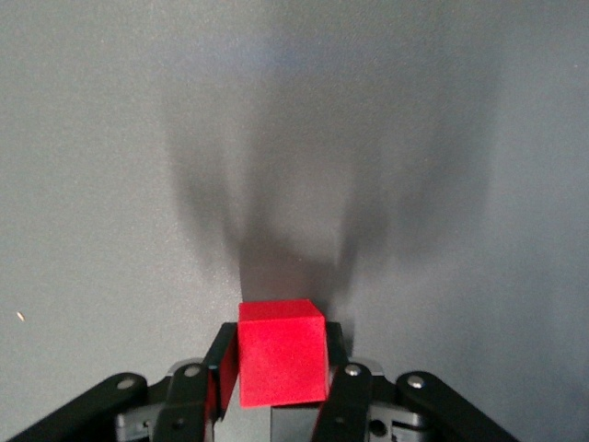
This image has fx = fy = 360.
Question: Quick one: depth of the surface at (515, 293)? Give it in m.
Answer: 0.176m

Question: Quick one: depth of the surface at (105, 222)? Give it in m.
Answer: 0.156m

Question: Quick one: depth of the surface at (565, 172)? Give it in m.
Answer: 0.161m

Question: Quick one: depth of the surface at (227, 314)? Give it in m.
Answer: 0.172m

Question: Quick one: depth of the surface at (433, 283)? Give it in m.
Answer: 0.172m

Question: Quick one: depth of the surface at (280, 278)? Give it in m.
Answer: 0.168m

